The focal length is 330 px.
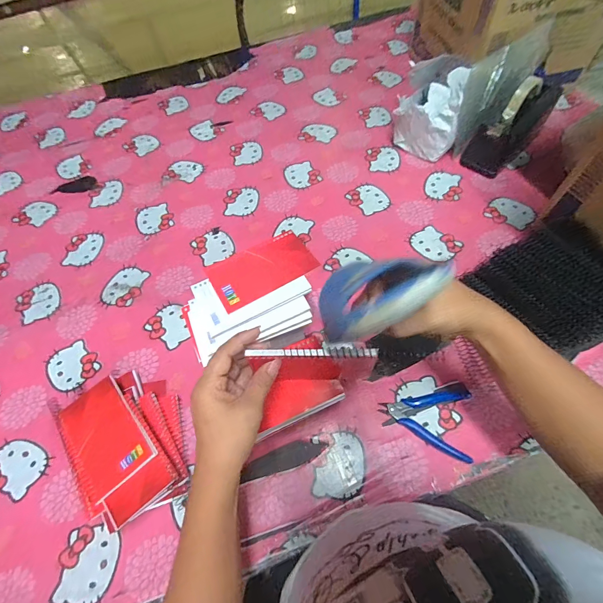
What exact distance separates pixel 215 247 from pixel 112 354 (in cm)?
25.2

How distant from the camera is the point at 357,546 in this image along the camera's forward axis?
0.281 m

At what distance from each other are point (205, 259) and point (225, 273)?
8.17 inches

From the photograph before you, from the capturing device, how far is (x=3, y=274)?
24.63 inches

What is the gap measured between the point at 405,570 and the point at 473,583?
40 mm

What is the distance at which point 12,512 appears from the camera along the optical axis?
0.423 meters

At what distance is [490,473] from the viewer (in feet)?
1.348

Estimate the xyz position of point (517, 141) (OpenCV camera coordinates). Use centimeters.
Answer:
(43.7, -32.3, 66.9)

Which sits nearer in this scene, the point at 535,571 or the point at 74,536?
the point at 535,571

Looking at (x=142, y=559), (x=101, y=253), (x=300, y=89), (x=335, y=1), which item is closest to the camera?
(x=142, y=559)

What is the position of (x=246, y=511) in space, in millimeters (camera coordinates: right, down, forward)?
(-67, 258, 407)

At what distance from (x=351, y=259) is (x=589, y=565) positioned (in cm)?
47.2

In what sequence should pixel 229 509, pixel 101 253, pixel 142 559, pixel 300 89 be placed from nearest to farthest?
pixel 229 509 < pixel 142 559 < pixel 101 253 < pixel 300 89

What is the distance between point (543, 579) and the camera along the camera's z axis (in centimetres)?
16.4

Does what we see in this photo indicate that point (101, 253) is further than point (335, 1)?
No

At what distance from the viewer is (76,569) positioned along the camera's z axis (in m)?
0.392

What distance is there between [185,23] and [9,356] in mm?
1498

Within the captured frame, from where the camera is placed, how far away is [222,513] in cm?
27.2

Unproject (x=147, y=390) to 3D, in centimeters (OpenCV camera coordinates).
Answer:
(-22.4, 12.9, 48.2)

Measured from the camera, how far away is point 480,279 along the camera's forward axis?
506 mm

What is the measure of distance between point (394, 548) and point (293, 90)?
0.972 metres

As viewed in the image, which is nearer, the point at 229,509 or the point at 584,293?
the point at 229,509

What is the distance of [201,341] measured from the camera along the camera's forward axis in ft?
1.298
